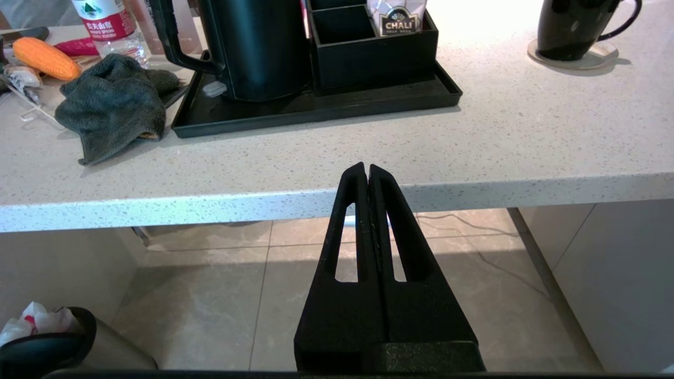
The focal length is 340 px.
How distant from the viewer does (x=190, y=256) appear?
1428 millimetres

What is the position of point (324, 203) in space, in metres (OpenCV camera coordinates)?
(-0.014, 0.010, 0.345)

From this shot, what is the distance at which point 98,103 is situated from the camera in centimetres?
43.1

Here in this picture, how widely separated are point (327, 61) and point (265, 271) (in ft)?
3.47

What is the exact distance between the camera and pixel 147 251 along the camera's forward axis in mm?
1456

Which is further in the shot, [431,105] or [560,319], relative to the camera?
[560,319]

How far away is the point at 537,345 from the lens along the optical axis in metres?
1.05

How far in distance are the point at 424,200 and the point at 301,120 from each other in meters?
0.18

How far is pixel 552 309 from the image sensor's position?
1123mm

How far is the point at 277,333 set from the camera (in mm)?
1168

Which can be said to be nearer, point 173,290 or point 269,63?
point 269,63

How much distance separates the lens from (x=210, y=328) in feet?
3.93

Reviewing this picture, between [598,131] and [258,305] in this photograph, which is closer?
[598,131]

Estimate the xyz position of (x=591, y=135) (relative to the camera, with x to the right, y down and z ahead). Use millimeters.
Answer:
(279, -64, 373)

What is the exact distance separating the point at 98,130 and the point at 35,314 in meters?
0.69

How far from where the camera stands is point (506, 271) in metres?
1.24

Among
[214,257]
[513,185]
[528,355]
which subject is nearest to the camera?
[513,185]

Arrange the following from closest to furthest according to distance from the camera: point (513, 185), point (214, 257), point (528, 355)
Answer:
point (513, 185) → point (528, 355) → point (214, 257)

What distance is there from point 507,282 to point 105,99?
1272mm

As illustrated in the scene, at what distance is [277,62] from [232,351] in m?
1.02

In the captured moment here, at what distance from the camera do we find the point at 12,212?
1.172ft

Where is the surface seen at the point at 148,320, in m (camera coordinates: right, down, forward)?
(-0.690, 0.465, 1.238)

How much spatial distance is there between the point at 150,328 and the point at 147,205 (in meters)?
1.09
